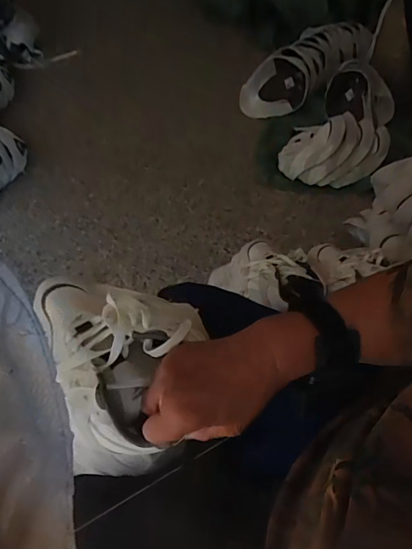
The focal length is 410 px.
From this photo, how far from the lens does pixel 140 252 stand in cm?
110.0

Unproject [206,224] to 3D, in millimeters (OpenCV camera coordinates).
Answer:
(6, -122, 1154)

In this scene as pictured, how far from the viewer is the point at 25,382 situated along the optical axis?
0.640 ft

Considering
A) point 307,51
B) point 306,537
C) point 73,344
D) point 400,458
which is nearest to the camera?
point 400,458

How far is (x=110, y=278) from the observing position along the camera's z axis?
1066 mm

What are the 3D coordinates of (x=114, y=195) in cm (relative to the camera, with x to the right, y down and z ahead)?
(-24.6, -20.3, 124.5)

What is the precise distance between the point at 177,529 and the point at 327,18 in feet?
7.288

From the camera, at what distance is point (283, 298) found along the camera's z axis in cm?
72.5

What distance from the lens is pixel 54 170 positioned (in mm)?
1309

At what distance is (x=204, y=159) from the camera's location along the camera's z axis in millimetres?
1233

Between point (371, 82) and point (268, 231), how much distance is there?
52.9 cm

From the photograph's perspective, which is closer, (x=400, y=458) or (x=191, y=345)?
(x=400, y=458)

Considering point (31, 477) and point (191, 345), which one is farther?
point (191, 345)

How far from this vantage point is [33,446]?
19.9cm

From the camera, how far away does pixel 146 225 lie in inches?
45.96

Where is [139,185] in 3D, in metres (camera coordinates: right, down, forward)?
(-0.178, -0.235, 1.259)

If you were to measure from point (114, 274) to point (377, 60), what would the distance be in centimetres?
95.8

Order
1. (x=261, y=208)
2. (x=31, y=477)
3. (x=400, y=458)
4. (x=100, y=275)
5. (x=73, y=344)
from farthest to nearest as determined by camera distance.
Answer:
1. (x=261, y=208)
2. (x=100, y=275)
3. (x=73, y=344)
4. (x=400, y=458)
5. (x=31, y=477)

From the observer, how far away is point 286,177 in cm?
120.5

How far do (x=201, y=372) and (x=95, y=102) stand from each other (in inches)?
52.29

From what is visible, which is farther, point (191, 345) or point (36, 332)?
point (191, 345)

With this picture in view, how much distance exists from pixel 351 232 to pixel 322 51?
2.076 ft

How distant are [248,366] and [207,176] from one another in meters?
0.980
